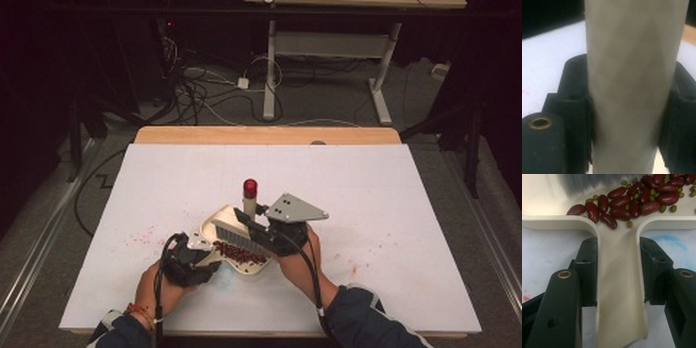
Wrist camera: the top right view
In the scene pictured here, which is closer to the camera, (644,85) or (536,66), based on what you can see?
(644,85)

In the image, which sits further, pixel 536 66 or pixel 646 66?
pixel 536 66

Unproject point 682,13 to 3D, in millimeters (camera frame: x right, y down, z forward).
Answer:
(17, -17, 66)

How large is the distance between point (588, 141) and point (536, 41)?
0.402 m

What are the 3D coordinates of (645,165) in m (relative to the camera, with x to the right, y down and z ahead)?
(0.012, 0.025, 0.094)

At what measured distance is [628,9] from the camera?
6.1 cm

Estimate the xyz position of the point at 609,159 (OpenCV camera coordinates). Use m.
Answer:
(0.000, 0.022, 0.090)

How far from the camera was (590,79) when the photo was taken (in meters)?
0.079

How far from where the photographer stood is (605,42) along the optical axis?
2.67 inches

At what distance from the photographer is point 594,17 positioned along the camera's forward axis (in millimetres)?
66

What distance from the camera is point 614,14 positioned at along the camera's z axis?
0.063 m

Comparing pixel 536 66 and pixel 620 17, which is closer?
pixel 620 17

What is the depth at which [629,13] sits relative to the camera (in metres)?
0.061

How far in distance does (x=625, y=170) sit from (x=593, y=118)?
0.021 metres

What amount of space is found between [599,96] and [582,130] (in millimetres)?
11

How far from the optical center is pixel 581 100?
0.078 metres

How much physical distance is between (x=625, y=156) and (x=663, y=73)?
3.0 centimetres

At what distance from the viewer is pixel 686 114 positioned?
77 mm

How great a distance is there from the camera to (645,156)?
0.298 feet

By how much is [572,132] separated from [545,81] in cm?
29.7

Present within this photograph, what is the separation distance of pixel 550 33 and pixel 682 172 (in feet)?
1.427
